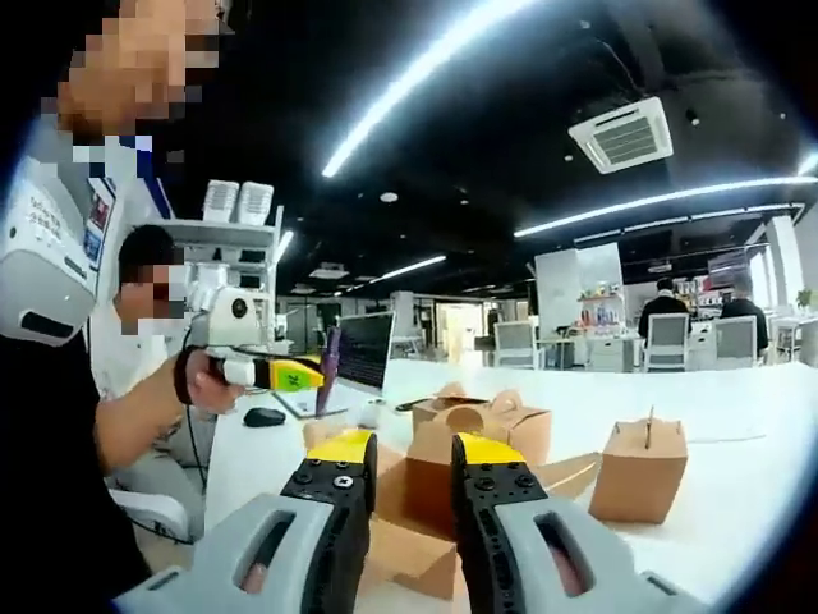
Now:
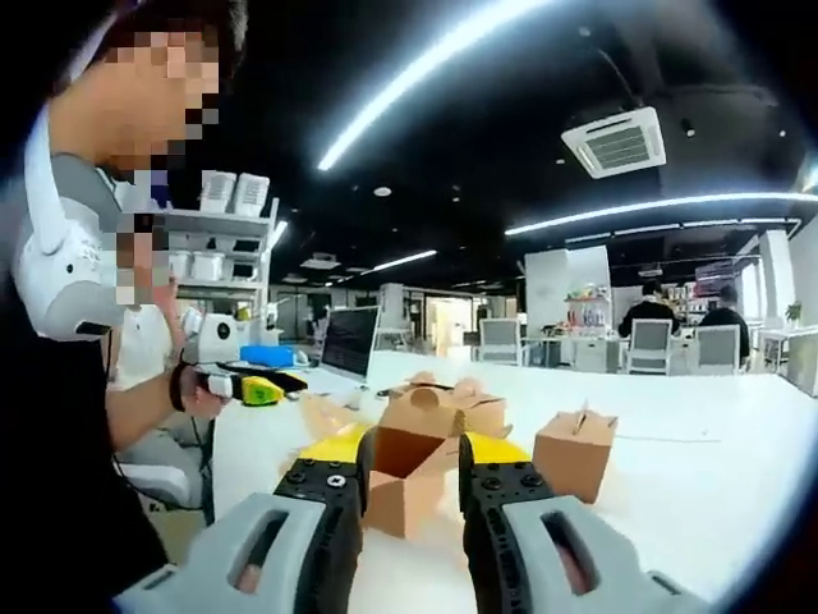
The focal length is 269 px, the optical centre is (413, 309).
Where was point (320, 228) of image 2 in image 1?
[326, 237]
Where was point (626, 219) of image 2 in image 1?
[636, 214]
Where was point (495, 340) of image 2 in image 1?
[510, 344]
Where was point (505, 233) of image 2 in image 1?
[514, 235]
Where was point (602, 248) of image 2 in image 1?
[613, 246]
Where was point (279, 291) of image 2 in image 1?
[288, 302]
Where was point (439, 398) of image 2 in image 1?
[482, 418]
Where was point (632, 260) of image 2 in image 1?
[641, 256]
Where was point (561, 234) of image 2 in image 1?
[571, 233]
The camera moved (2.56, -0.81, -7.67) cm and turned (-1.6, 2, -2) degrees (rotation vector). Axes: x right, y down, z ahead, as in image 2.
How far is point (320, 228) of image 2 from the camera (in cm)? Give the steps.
In image 1: (326, 237)
Lens distortion: small
Corrected for the turn = (326, 237) rotated by (1.6, -2, 2) degrees = (318, 225)
Parallax in y = 225 - 228 = -3 px, too small to triangulate
Depth: about 432.0 cm
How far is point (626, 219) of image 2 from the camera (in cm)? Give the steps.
In image 1: (636, 214)
Lens distortion: too large to triangulate
Depth: about 324.4 cm
